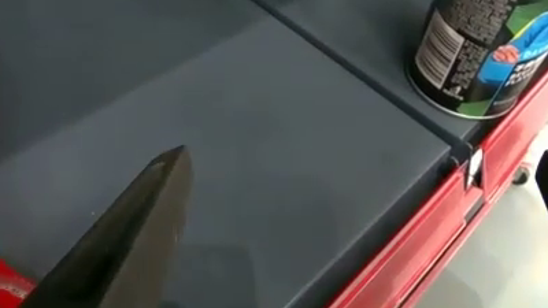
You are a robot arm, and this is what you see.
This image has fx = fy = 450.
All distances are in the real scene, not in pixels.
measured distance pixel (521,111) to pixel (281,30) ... 15.1 centimetres
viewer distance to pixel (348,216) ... 20.3 centimetres
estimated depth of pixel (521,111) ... 25.2 centimetres
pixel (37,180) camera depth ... 21.2 centimetres
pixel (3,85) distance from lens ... 24.6 centimetres
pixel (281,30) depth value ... 28.4 centimetres
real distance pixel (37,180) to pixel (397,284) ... 16.9 centimetres
